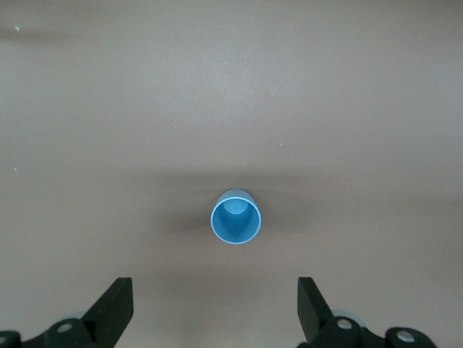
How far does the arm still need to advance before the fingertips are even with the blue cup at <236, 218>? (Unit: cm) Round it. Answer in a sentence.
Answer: In the gripper's forward direction, the gap from the tips to the blue cup at <236, 218> measures 36 centimeters.
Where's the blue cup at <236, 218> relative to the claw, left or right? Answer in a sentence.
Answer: In the photo, the blue cup at <236, 218> is found to the right of the gripper.
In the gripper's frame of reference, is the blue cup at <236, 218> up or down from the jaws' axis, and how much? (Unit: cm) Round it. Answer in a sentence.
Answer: For the arm to point straight at the blue cup at <236, 218>, its up/down shift in the tool frame is 5 centimeters down.
